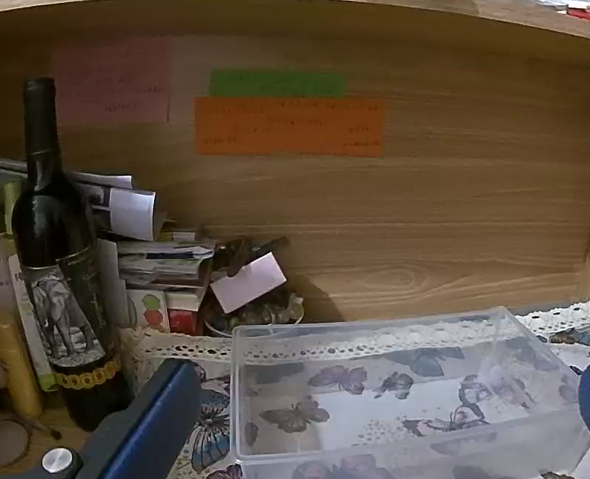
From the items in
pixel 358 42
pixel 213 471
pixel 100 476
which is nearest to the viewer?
pixel 100 476

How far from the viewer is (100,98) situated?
452mm

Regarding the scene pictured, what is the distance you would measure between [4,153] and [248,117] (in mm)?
298

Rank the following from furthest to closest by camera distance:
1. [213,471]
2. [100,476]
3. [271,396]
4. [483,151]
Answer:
[483,151] > [271,396] > [213,471] > [100,476]

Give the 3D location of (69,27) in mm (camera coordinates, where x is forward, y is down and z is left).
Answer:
(337, -180, 209)

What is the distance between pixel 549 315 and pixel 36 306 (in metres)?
0.55

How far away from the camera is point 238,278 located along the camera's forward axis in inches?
17.80

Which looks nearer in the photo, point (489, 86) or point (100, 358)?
point (100, 358)

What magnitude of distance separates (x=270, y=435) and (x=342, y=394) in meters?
0.09

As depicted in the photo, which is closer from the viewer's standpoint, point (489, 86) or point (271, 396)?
point (271, 396)

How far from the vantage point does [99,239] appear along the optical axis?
368 millimetres

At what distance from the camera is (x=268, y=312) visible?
0.46 m

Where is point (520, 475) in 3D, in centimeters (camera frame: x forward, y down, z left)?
(27.6, 17.9, -15.9)

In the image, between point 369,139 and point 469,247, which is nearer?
point 369,139

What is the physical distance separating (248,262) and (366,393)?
0.561 ft

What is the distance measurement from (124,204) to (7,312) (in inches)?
6.12

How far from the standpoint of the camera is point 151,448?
8.5 cm

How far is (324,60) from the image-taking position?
18.12 inches

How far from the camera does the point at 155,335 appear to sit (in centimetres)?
40.9

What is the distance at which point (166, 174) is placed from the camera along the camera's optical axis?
48.7cm

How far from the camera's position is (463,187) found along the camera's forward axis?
0.52m

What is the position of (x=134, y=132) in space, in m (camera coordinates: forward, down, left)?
(0.468, -0.113, 0.179)

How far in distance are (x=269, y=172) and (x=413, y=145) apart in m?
0.17
